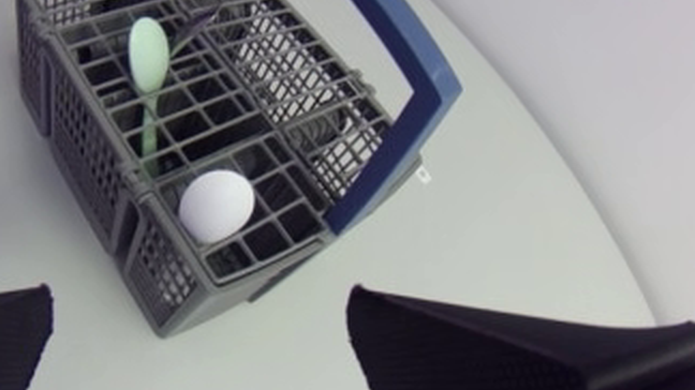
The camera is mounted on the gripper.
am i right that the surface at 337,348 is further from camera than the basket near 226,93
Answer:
Yep
